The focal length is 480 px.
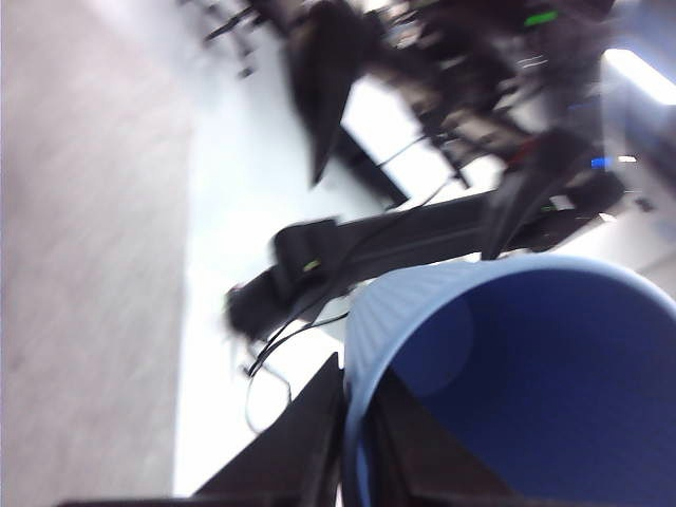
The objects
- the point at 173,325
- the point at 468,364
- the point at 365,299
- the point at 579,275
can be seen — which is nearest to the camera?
the point at 579,275

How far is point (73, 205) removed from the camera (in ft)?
1.429

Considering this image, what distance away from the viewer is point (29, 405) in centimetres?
30.7

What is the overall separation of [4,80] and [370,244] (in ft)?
1.255

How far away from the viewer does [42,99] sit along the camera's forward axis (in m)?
0.479

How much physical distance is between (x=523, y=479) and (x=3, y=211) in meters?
0.405

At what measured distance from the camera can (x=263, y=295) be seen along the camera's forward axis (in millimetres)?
511

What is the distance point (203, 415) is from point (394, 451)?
1.269 ft

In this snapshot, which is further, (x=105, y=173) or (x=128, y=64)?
(x=128, y=64)

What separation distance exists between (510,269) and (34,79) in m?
0.559

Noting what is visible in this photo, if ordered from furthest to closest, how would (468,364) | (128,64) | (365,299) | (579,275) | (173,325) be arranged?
(128,64), (173,325), (468,364), (365,299), (579,275)

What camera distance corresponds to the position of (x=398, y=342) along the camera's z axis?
88 mm

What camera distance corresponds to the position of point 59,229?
407 mm

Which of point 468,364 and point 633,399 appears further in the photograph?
point 468,364

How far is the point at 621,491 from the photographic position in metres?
0.123

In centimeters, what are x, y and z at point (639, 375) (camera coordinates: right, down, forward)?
(7.7, 3.3, 12.8)

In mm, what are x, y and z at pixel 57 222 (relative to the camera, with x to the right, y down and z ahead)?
(-250, -26, 411)

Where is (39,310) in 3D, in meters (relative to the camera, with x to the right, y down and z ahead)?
(-0.227, 0.042, 0.351)

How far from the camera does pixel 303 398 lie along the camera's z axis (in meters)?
0.098

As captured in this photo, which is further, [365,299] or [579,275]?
[365,299]

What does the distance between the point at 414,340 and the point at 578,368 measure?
61 millimetres

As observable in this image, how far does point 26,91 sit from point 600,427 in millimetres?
548

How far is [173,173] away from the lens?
604 millimetres
